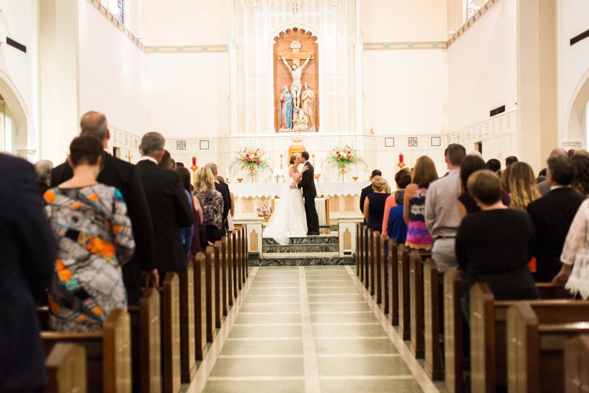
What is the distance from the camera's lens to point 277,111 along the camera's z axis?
782 inches

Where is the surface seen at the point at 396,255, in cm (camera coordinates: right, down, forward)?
(107, 61, 654)

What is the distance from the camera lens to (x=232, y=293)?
8.43 meters

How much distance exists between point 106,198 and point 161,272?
5.68 ft

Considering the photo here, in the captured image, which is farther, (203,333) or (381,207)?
(381,207)

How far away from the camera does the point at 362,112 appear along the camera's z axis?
19578 mm

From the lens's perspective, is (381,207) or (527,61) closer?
(381,207)

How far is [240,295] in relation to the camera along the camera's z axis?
8.99 m

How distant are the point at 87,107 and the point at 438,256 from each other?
11.4 m

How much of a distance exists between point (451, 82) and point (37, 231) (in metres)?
18.9

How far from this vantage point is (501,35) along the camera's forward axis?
49.5 feet

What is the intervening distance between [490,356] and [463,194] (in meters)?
1.49

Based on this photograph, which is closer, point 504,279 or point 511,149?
point 504,279

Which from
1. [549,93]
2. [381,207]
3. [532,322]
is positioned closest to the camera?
[532,322]

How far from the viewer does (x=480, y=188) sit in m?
3.91

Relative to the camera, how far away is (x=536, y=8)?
43.0ft

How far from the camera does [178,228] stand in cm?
488

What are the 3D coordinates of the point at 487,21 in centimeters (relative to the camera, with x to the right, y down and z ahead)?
(499, -450, 1609)

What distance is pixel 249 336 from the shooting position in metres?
6.54

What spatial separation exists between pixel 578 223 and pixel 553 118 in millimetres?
10001

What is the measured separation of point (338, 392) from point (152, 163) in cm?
223

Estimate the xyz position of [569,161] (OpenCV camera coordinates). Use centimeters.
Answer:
(194, -25, 441)

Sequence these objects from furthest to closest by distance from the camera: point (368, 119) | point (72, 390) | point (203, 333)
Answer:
1. point (368, 119)
2. point (203, 333)
3. point (72, 390)
